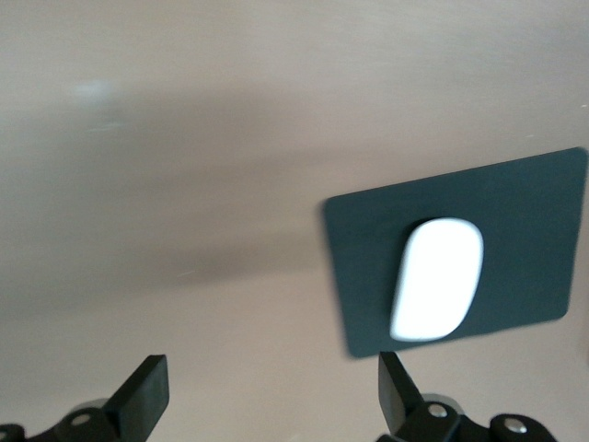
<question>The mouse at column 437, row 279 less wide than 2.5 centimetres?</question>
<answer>No.</answer>
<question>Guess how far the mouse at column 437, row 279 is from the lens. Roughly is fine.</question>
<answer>28 centimetres.</answer>
